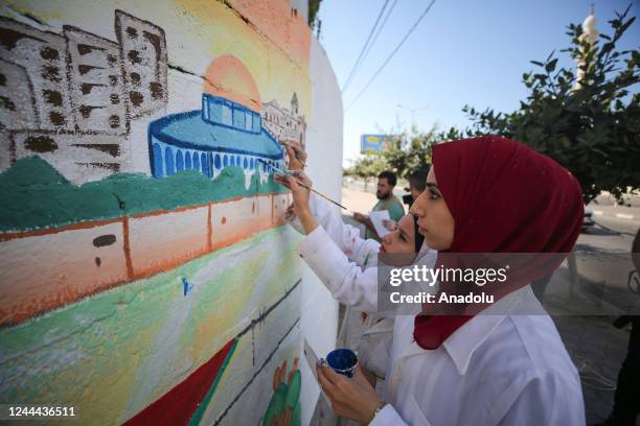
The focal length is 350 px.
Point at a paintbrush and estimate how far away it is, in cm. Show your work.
Position in the image: (303, 185)
Edge pixels: (257, 159), (350, 211)
Apparent span = sqrt((350 - 257)^2 + (211 - 159)^2) = 107 px
Real span ≈ 17.0 cm
Depth = focal length * real span / apparent span = 350 * 17.0 / 107 = 55.6 cm
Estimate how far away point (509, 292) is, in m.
0.379
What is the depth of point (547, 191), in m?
0.377
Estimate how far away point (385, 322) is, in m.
0.544
